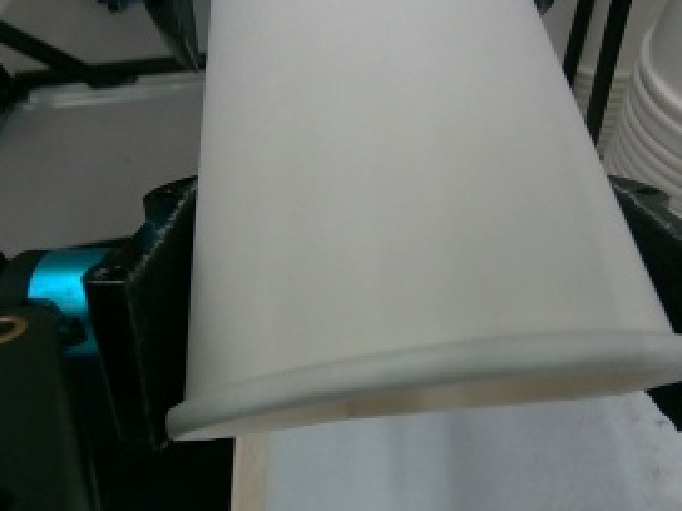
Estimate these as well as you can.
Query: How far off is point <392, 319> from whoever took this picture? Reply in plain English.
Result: Maybe 6.2 cm.
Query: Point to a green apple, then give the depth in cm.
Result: There isn't a green apple in this view.
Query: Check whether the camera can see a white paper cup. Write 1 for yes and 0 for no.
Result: 1
